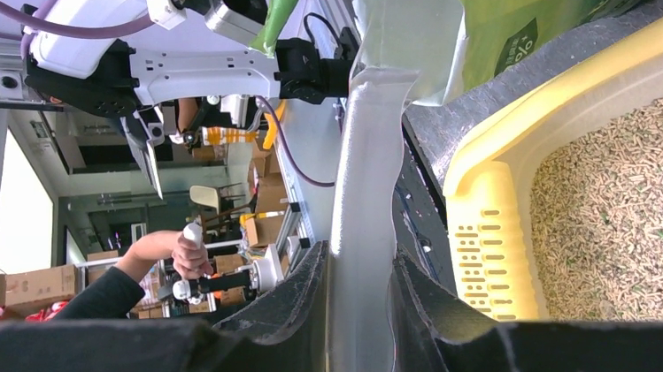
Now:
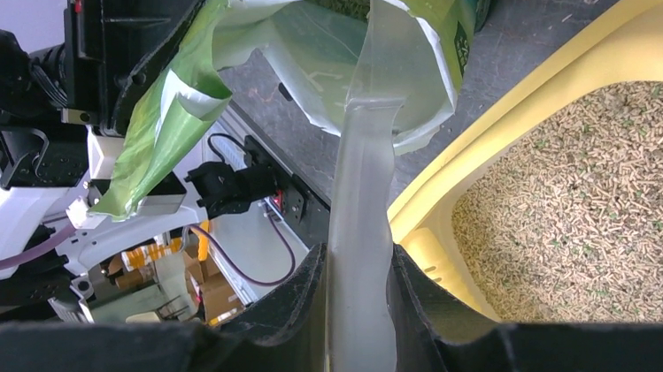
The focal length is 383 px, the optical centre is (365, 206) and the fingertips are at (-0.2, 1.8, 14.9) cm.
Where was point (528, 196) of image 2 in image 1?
[651, 168]
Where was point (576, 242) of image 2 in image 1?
out of view
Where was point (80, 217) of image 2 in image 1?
[158, 10]
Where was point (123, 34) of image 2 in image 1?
out of view
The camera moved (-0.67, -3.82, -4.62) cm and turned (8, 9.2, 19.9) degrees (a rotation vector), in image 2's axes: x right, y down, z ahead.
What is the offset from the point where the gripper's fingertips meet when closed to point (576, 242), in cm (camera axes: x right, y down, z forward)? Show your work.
Same point in image 1: out of view, so can't triangulate
Depth by eye ≈ 31.5 cm
Right of the camera ≈ 17.6 cm
Down from the camera ≈ 3.0 cm
Offset = (right, down, depth) - fingertips = (17.6, 3.0, 31.5) - (-0.2, 1.8, 14.9) = (17.8, 1.2, 16.6) cm
Would the fingertips close on that exact spot? no
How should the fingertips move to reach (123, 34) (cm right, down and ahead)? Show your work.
Same point in image 1: out of view, so can't triangulate
Depth by eye ≈ 26.1 cm
Right of the camera ≈ -16.7 cm
Down from the camera ≈ -11.9 cm
Offset = (right, down, depth) - fingertips = (-16.7, -11.9, 26.1) - (-0.2, 1.8, 14.9) = (-16.5, -13.7, 11.2) cm
Would the fingertips close on that exact spot? no
